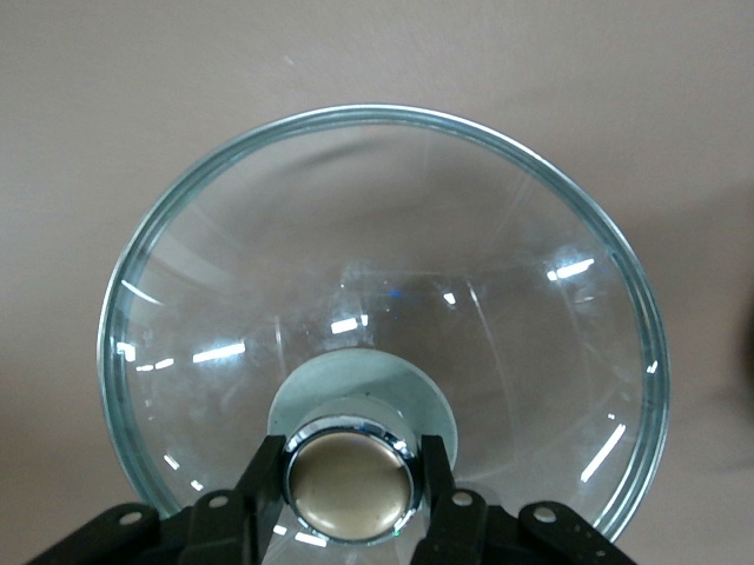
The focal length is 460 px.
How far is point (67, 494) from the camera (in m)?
0.35
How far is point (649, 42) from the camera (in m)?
0.25
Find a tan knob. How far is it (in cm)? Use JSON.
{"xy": [349, 483], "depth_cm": 13.9}
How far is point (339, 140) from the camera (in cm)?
26.0
